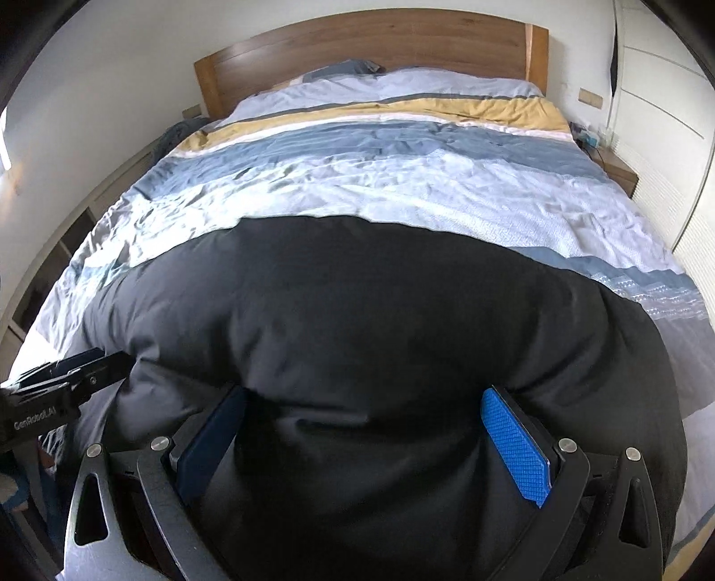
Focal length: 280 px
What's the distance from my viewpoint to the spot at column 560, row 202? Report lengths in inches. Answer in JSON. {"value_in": 15.7}
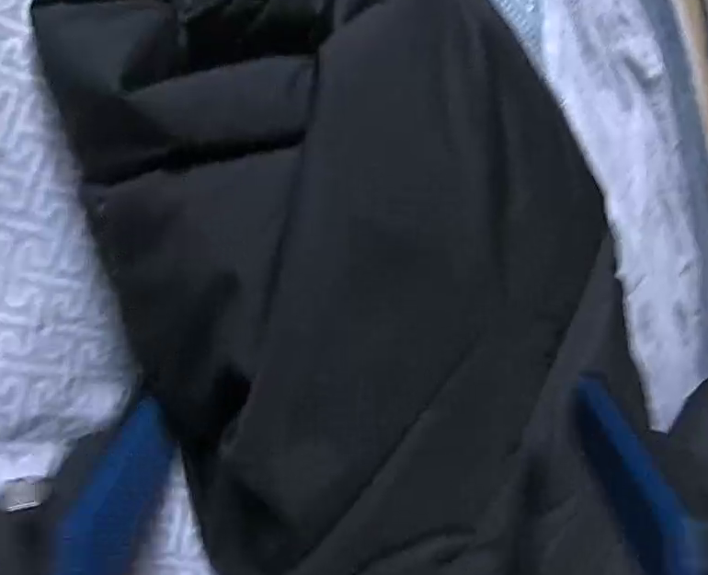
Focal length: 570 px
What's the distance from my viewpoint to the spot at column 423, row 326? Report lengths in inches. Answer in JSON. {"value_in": 4.3}
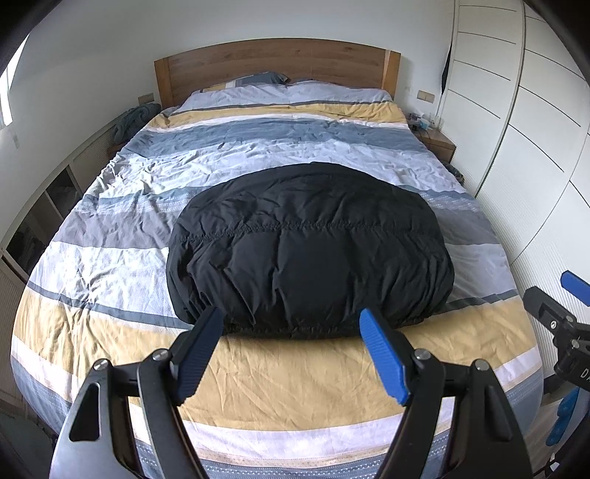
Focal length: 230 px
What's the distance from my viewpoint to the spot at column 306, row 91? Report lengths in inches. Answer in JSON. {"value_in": 46.8}
